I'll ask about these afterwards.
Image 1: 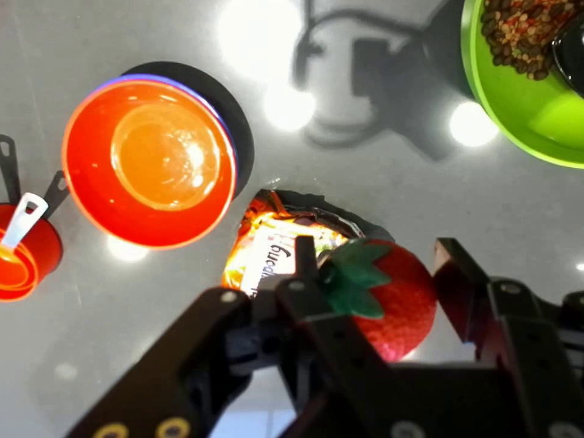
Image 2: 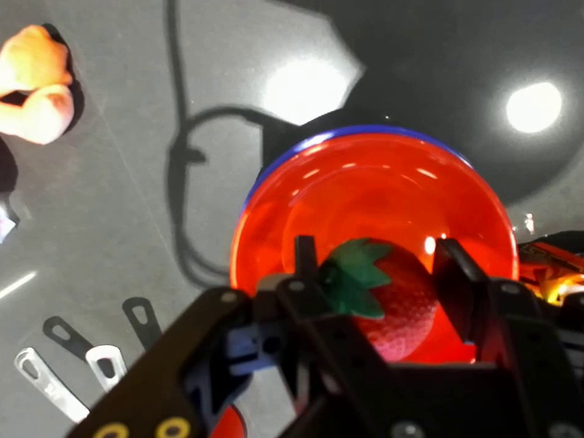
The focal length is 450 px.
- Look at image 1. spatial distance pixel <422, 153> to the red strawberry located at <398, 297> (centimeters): 27.0
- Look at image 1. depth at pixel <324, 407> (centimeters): 8.4
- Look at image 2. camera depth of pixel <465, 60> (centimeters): 23.7
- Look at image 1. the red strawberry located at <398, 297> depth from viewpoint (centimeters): 14.6
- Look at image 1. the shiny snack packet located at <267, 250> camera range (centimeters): 39.8
